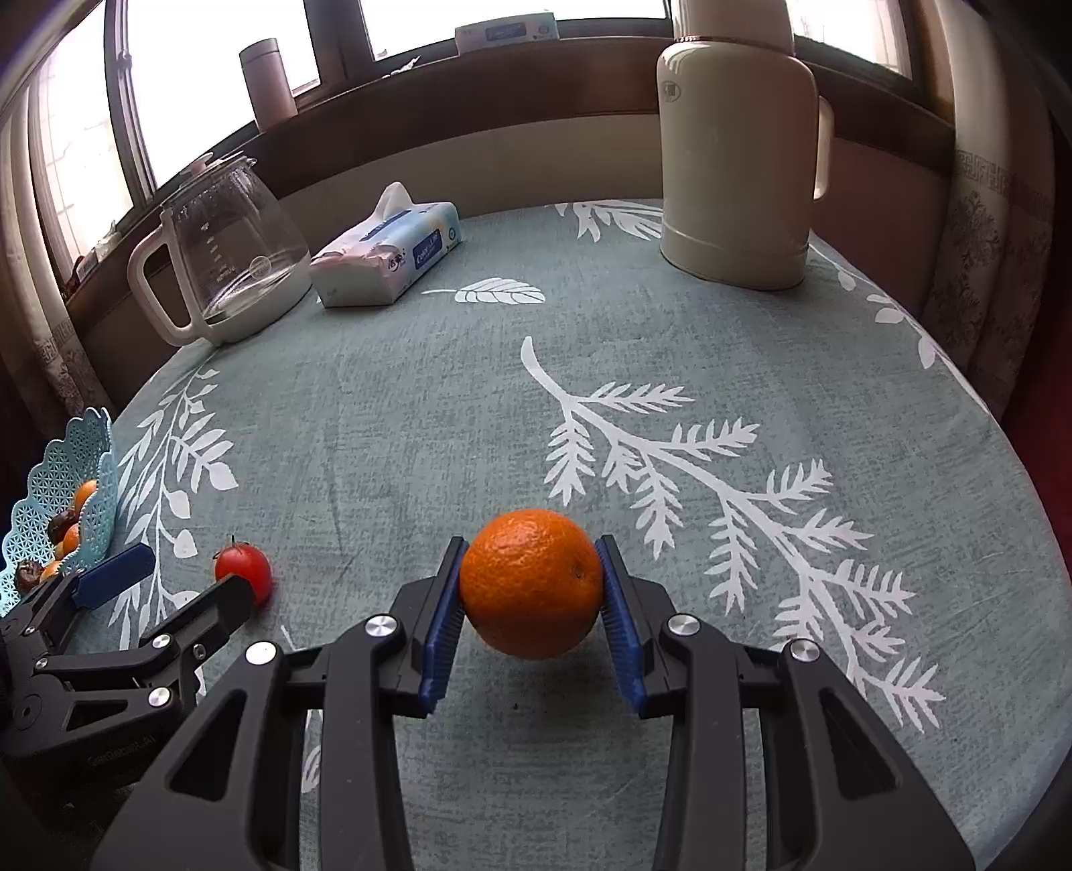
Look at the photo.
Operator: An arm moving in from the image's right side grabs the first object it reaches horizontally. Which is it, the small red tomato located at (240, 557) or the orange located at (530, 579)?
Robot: The orange.
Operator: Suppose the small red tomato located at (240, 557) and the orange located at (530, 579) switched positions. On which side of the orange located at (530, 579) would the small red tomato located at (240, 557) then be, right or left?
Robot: Right.
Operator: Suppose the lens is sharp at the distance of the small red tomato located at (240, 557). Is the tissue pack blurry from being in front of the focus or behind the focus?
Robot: Behind the focus.
